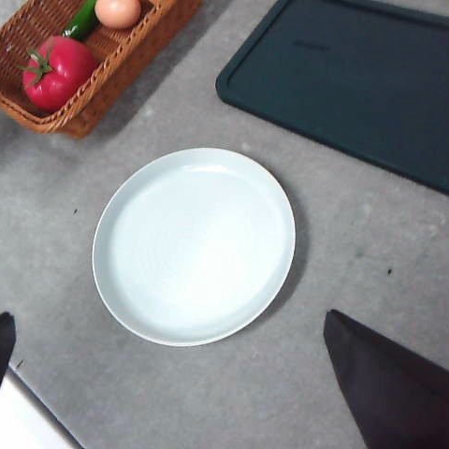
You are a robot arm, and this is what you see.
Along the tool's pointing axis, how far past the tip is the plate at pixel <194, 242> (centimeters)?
Approximately 24.7 cm.
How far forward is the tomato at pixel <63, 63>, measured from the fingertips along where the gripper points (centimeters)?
Approximately 37.9 cm.
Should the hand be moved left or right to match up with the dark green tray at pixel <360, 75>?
Right.
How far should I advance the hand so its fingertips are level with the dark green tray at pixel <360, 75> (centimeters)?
Approximately 31.7 cm.
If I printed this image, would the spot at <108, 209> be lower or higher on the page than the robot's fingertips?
Higher.
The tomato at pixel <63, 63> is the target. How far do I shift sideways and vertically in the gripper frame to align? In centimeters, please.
Left 11.3 cm, up 6.8 cm.
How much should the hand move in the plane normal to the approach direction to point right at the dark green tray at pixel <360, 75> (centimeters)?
Right 17.9 cm, up 5.8 cm.
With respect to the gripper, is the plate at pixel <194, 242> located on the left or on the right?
Right.
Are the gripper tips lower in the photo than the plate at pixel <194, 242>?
Yes.
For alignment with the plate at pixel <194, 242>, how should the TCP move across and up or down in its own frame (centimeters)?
Right 2.2 cm, down 8.3 cm.
